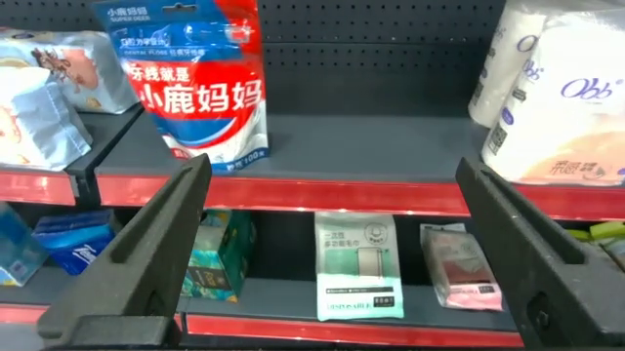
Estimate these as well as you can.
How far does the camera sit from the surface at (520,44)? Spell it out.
thirty-seven centimetres
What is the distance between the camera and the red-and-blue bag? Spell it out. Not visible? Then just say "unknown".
thirty-two centimetres
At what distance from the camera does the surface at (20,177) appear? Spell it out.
thirty-eight centimetres
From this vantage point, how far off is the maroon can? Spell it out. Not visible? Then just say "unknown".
unknown
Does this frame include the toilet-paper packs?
yes
